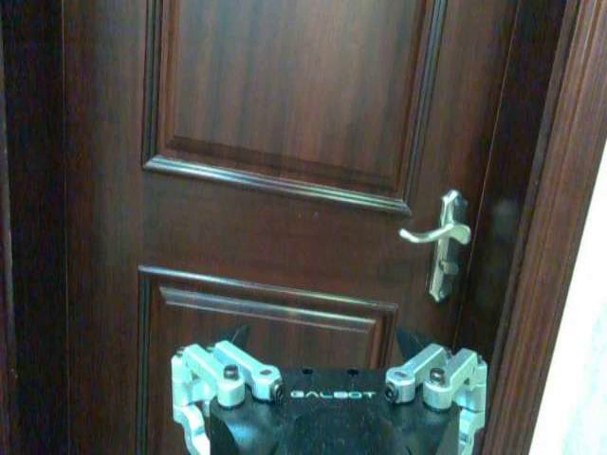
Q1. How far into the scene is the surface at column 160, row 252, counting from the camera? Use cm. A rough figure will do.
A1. 54

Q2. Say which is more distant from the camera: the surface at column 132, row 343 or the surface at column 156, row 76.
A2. surface at column 132, row 343

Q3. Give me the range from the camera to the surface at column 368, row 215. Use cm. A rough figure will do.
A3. 55

